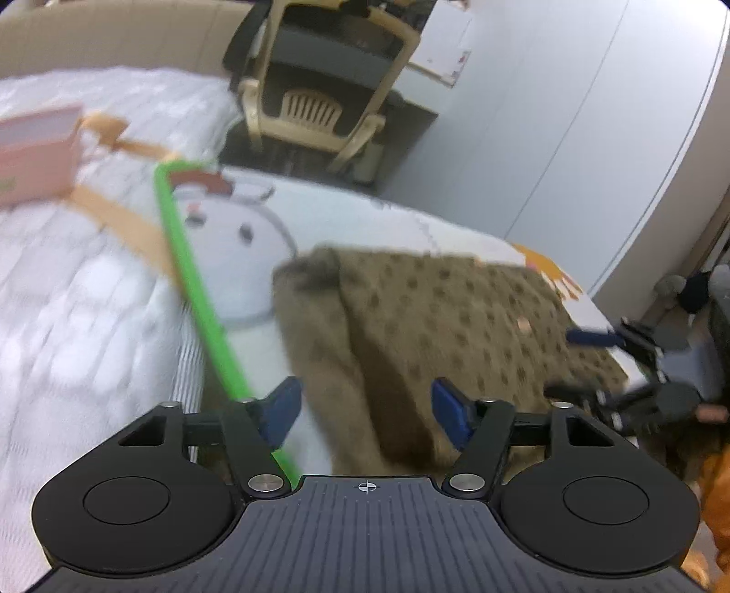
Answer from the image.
The estimated depth of point (253, 435) from the camera is 7.9 centimetres.
Measured from the camera, point (506, 304) is 30.5 centimetres away.
Point (170, 321) has a depth from the camera of 20.8 centimetres.
Judging by eye, point (262, 361) is 20.5 centimetres from the camera.
In the depth comparison of point (365, 431) and point (523, 57), the closer one is point (365, 431).
Seen from the camera, point (455, 84) lies at a depth of 134.7 centimetres.
